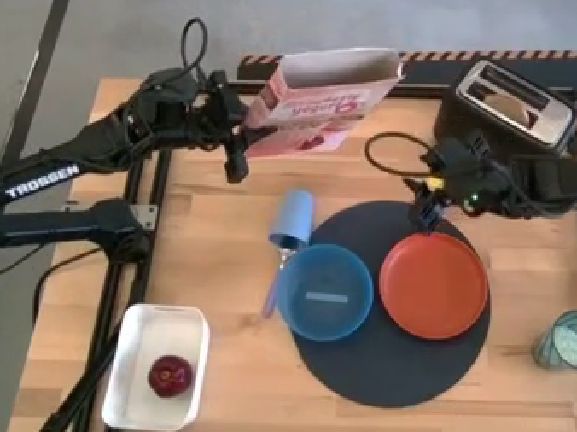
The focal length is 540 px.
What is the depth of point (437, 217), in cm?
82.5
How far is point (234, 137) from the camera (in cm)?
85.2
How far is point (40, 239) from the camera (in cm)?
82.5
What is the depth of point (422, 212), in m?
0.804
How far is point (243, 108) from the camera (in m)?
0.878
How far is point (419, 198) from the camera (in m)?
0.816
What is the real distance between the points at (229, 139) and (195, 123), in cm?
6.3
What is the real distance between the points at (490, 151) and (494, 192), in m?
0.176
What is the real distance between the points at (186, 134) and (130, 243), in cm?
26.0
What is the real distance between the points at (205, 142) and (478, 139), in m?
0.425
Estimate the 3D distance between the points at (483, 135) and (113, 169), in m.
0.555
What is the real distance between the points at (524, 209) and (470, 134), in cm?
18.2
